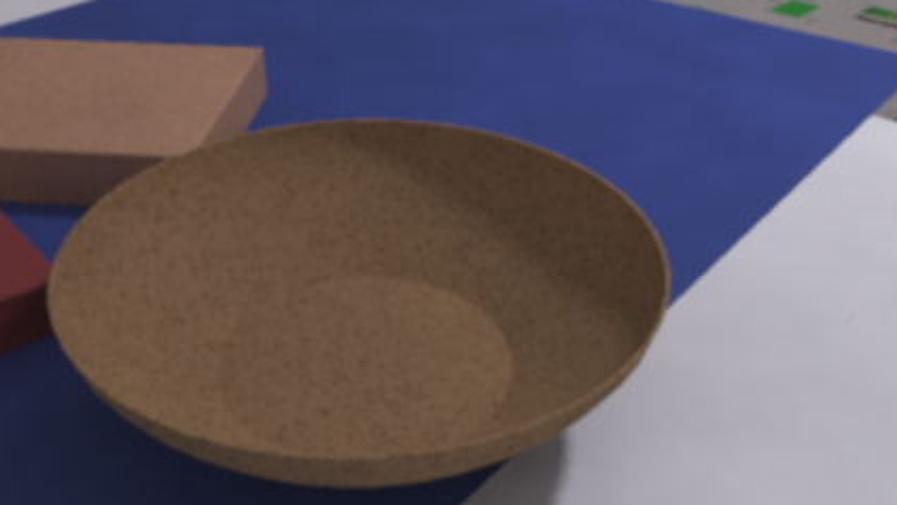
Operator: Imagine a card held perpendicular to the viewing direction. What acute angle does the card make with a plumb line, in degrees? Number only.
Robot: 32
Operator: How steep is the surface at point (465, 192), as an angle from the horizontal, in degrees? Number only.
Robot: 47
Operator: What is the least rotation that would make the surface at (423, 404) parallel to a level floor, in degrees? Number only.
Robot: 0
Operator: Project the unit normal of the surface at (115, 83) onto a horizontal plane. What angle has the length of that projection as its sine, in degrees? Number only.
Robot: 0
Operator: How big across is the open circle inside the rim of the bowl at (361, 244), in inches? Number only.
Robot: 6.5
